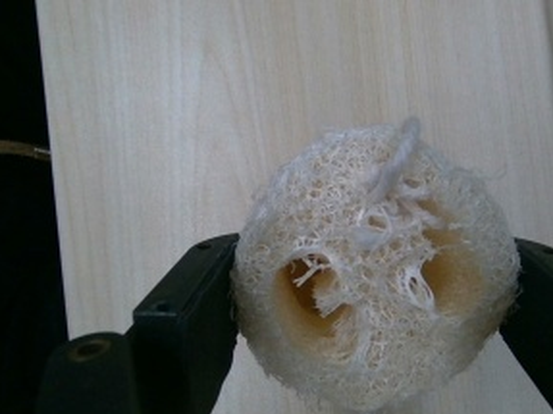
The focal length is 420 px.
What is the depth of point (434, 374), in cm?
7.7
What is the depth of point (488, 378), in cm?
16.7
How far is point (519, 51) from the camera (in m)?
0.170
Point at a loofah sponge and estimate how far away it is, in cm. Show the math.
Position in the image: (376, 268)
Opposite edges: (275, 376), (463, 169)
Span in pixels = √((463 - 275)² + (376 - 169)²) = 280 px
Actual span ≈ 5.1 cm
Depth = focal length × actual span / span in pixels = 420 × 5.1 / 280 = 7.7 cm
